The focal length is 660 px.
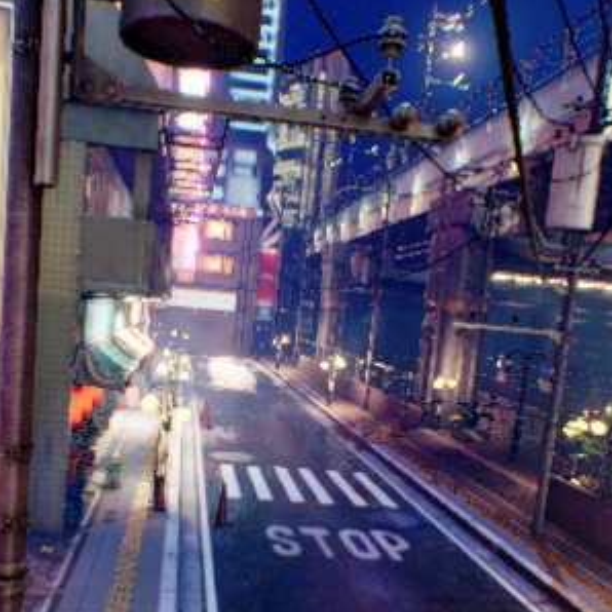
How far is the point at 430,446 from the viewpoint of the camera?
2195cm

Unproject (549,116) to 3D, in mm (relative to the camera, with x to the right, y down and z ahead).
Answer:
(7392, -5677, 21830)

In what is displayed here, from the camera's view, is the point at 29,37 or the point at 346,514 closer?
the point at 29,37

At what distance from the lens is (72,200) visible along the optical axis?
1067 centimetres

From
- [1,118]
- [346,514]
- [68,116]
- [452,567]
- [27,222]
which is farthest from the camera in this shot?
[346,514]

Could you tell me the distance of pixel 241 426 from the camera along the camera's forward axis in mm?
23874

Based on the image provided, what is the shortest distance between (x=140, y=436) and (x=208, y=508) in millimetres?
6347

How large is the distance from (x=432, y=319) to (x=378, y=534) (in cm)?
1448

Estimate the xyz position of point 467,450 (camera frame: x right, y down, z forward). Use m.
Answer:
(5.11, 4.74, 21.12)

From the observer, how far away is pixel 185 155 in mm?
33759

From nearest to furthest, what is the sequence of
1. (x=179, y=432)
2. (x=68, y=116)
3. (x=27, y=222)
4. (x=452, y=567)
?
1. (x=27, y=222)
2. (x=68, y=116)
3. (x=452, y=567)
4. (x=179, y=432)

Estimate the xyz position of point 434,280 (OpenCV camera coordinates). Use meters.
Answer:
(5.13, -0.88, 27.62)

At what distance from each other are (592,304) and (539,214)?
137 ft

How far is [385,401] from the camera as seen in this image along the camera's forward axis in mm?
27110

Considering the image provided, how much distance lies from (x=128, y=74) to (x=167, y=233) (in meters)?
16.5

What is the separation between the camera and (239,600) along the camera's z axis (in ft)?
30.5

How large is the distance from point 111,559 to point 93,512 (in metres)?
2.36

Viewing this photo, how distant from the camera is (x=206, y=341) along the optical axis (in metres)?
57.2

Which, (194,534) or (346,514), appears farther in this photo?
(346,514)

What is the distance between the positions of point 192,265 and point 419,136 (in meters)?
30.3

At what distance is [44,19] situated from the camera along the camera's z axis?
3.66m

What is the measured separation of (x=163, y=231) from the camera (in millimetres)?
28156

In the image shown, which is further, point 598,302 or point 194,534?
point 598,302
